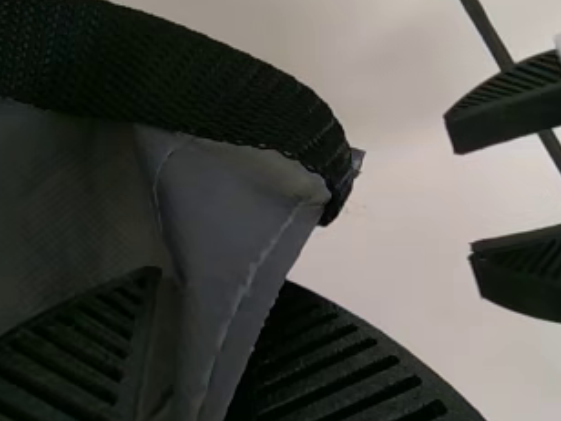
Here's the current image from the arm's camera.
The spot at pixel x=346, y=237 and the spot at pixel x=425, y=55: which one is nearer to the camera?
[A] the spot at pixel x=346, y=237 [B] the spot at pixel x=425, y=55
[A]
Find the distance between the spot at pixel x=509, y=339 and the camera.
[A] 81 cm [B] 47 cm
[B]
I want to know how far the spot at pixel x=416, y=42 is from the camera.
[A] 52 cm [B] 32 cm
[A]
what depth is the spot at pixel x=370, y=166 at
[A] 22 cm [B] 10 cm [C] 47 cm [D] 5 cm
[C]
